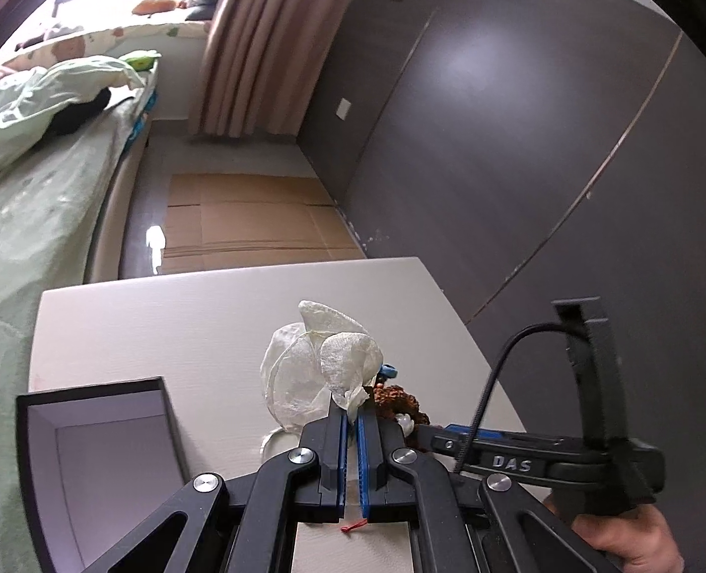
pixel (291, 270) camera range = 0.309 meters
measured depth of pixel (158, 409) = 0.155 meters
depth order pixel (611, 340) vs pixel (360, 431) - farther = Pixel (611, 340)
pixel (242, 64) distance from viewpoint = 1.062 meters
camera depth of pixel (180, 141) = 1.256 meters
